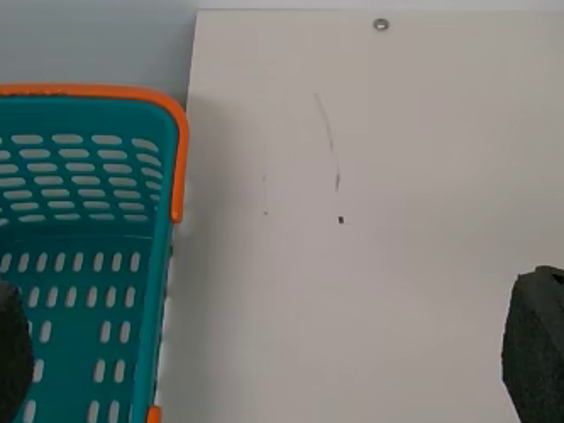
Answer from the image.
What depth does the camera see the spot at pixel [307, 122] at? Answer in a sentence. Answer: That's 21.8 inches.
Between the spot at pixel [39, 61] and the spot at pixel [307, 122], how far is it? Tell me briefly. Answer: 12.5 inches
What's the distance from my viewpoint to the spot at pixel [4, 236]? Answer in a sentence. Answer: The spot at pixel [4, 236] sits about 25.8 inches away.
Would the spot at pixel [388, 256] be more than 10 inches from the camera in this shot? Answer: yes
What's the z-distance of the spot at pixel [381, 264] from the camera? Answer in a sentence. Answer: It's about 19.0 inches away.
Let me know the depth of the spot at pixel [324, 322]. Tell me briefly. Answer: About 18.2 inches from the camera.
